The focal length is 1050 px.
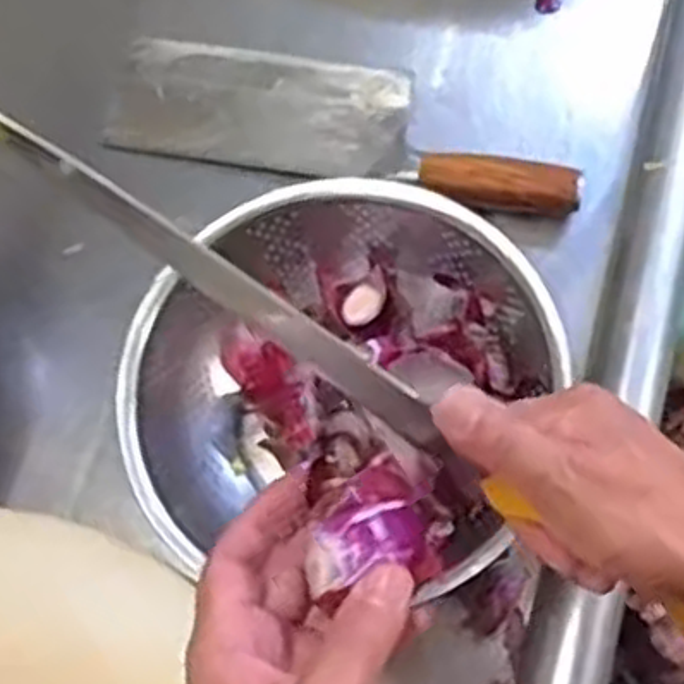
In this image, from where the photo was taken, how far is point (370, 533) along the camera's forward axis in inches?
14.84

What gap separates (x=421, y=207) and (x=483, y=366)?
0.097 meters

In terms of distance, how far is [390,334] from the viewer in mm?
606

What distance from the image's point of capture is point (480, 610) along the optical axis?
57.4cm

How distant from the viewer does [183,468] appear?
586 millimetres

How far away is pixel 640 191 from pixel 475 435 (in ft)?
1.007

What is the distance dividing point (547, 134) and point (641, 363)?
17.9cm

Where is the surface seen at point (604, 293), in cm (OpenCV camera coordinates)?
(16.0, -3.0, 63.0)

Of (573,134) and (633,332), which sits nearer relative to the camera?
(633,332)

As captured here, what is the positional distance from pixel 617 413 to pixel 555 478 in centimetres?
4.4

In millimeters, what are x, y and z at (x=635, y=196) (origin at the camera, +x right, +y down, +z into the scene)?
(181, -90, 638)

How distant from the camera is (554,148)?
68.2 centimetres

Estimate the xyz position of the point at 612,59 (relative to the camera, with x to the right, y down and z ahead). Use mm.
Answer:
(184, -193, 705)

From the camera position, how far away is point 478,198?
643 mm

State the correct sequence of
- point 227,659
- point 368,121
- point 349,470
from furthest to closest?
1. point 368,121
2. point 349,470
3. point 227,659

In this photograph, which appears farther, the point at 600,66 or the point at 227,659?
the point at 600,66

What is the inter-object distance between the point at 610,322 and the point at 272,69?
27.9cm

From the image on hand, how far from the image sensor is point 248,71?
70.8 cm

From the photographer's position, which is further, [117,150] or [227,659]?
[117,150]

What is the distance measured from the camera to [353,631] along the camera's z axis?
34.9 cm

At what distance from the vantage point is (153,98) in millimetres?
709

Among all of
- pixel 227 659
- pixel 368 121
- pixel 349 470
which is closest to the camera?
pixel 227 659

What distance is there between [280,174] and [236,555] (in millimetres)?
337
